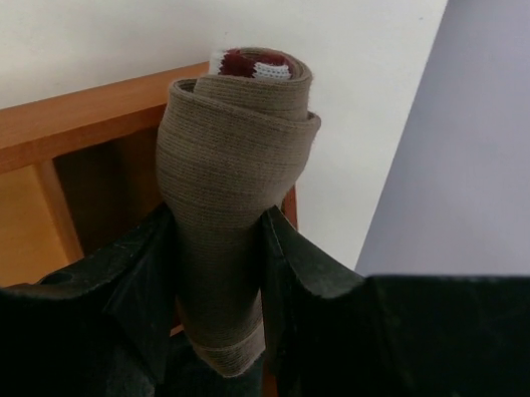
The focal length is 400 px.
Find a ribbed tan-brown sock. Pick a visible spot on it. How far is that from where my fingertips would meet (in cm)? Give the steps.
Where the fingertips would meet: pixel (218, 205), depth ≈ 14.9 cm
Ribbed tan-brown sock: pixel (237, 133), depth ≈ 10.5 cm
Ahead = object depth - fingertip depth = 10.5 - 14.9 = -4.4 cm
Right of the fingertips ≈ 0.6 cm
Down from the fingertips ≈ -2.4 cm
Total distance = sqrt(ahead^2 + right^2 + down^2) = sqrt((-4.4)^2 + 0.6^2 + (-2.4)^2) = 5.0 cm
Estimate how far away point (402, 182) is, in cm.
31.8
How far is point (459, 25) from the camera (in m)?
0.295
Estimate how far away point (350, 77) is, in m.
0.236
